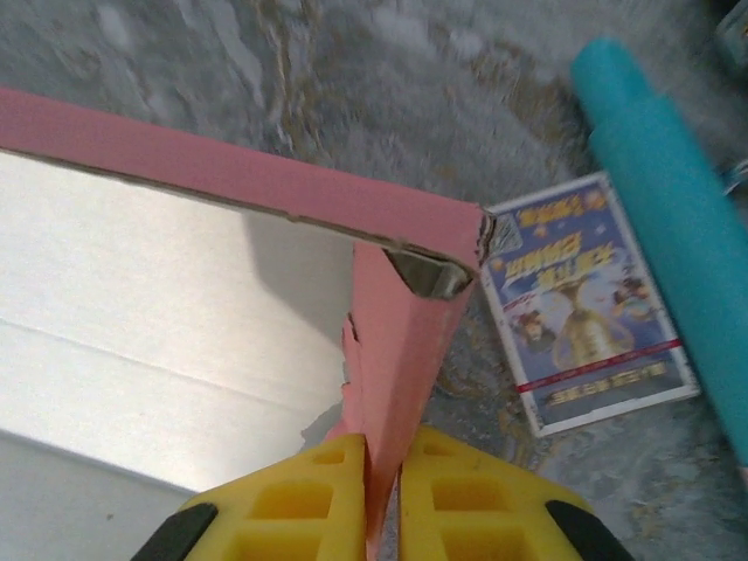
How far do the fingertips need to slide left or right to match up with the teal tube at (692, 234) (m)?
Close to 0.110 m right.
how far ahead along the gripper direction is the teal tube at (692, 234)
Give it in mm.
Approx. 81 mm.
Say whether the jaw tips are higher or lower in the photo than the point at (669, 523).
The jaw tips are higher in the photo.
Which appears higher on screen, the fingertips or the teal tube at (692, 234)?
The teal tube at (692, 234) is higher in the camera image.
